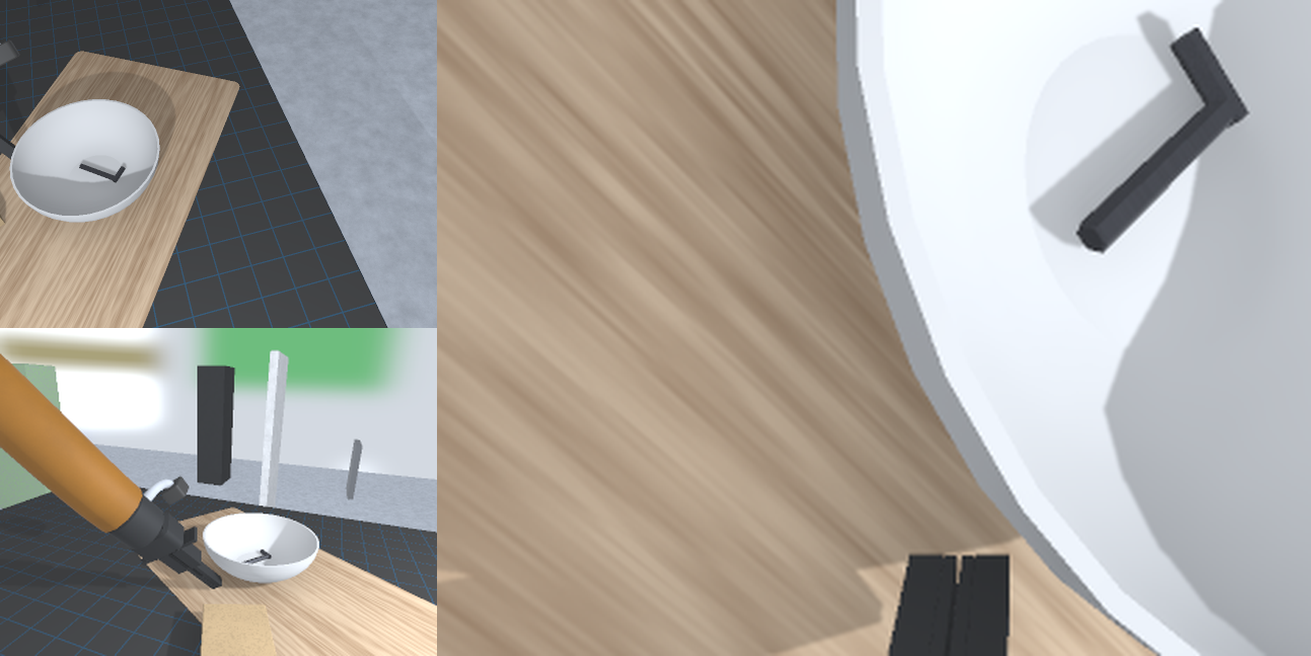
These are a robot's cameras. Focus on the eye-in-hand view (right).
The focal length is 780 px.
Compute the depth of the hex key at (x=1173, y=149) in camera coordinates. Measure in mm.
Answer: 167 mm
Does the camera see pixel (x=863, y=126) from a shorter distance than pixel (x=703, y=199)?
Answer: Yes
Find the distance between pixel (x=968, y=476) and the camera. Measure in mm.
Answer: 153 mm
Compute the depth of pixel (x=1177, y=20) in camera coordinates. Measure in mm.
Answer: 180 mm
